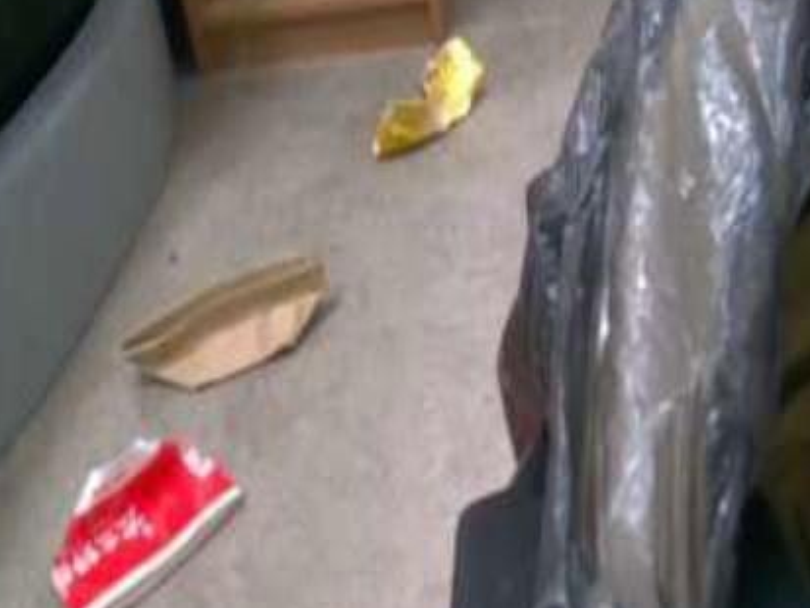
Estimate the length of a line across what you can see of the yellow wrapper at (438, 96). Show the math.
Real size ≈ 18.2 cm
Edges: (383, 158), (475, 56)
Size in the image = √((475 − 383)² + (158 − 56)²) = 137 px
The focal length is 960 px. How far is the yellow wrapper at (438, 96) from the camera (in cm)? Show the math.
Depth = focal length × real size / size in the image = 960 × 18.2 / 137 = 127.5 cm
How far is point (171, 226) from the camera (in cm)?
120.5
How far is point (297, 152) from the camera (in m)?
1.295
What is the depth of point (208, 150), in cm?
132.8
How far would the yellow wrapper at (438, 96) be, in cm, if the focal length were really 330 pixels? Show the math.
Depth = focal length × real size / size in the image = 330 × 18.2 / 137 = 43.8 cm
